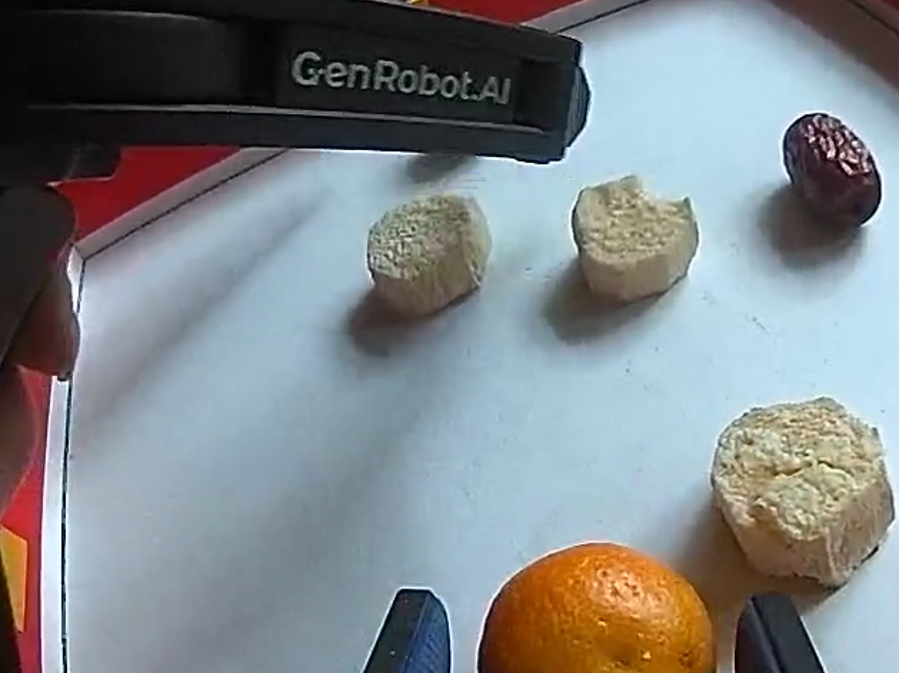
Is the red-rimmed white tray seen at [266, 455] on the right-hand or left-hand side of the round pale chunk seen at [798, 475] in this picture?
[A] left
[B] right
[A]
Does the round pale chunk have a width above 0.014m?
[A] No
[B] Yes
[B]
